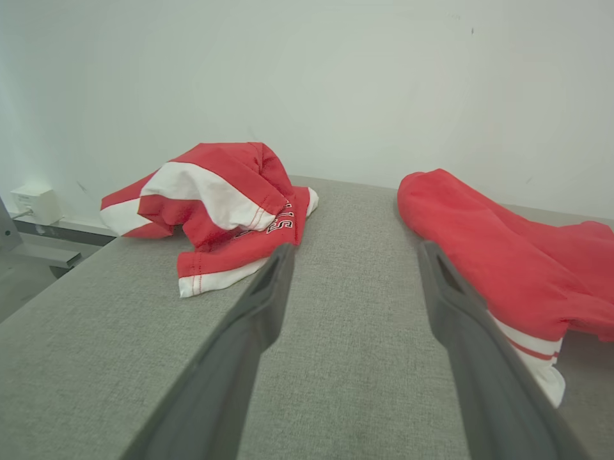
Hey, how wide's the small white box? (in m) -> Roughly 0.103 m
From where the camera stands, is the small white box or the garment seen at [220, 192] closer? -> The garment
